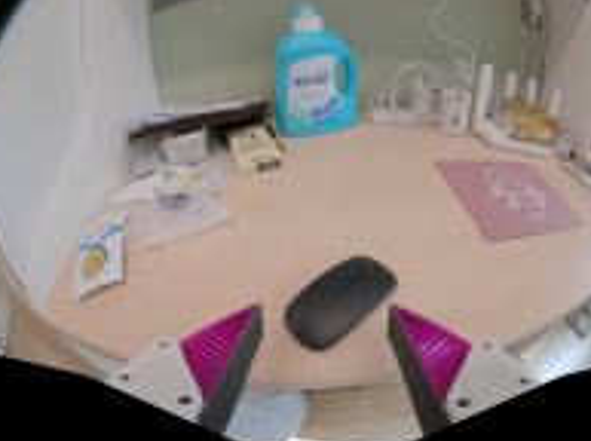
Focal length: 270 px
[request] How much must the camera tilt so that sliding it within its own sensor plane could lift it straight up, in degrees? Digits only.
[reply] 40
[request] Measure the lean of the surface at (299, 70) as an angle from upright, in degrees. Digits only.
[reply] 5
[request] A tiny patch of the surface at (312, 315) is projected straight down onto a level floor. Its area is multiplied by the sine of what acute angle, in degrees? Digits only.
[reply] 78
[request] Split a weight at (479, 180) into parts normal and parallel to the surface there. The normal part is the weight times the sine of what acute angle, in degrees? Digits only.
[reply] 90
